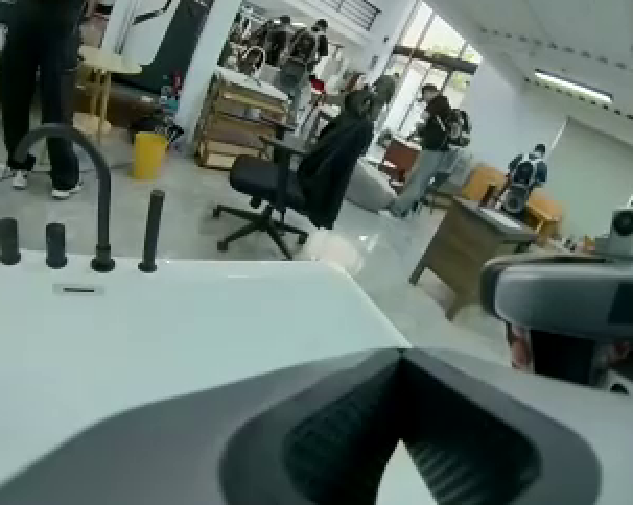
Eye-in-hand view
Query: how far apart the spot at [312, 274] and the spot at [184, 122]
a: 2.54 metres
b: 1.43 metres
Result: a
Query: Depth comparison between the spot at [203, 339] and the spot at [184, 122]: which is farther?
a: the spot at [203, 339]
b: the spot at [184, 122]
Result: b
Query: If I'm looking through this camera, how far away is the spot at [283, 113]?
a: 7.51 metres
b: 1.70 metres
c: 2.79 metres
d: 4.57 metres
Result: c
